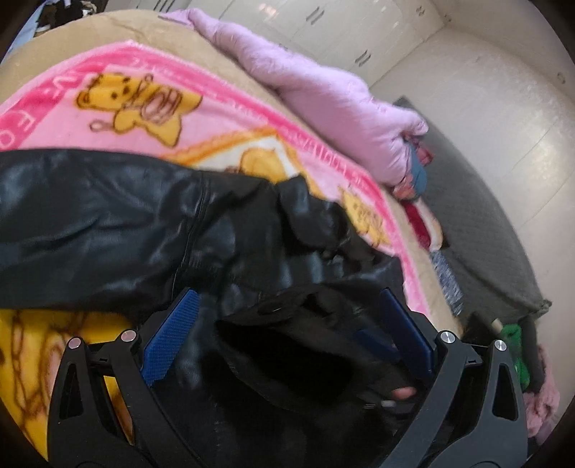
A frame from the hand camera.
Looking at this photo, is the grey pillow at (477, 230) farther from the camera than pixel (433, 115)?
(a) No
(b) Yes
a
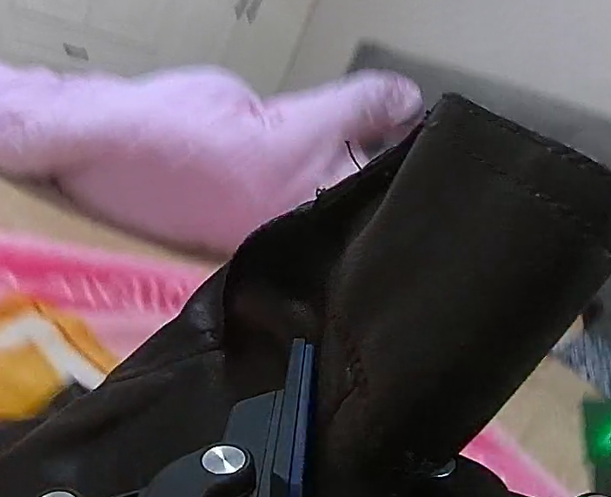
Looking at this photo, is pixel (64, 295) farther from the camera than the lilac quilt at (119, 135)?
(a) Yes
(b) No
b
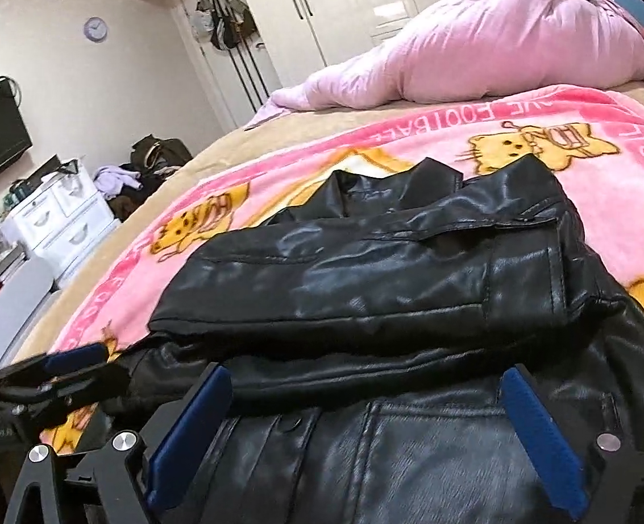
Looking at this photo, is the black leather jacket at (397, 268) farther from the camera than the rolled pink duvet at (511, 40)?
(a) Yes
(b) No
b
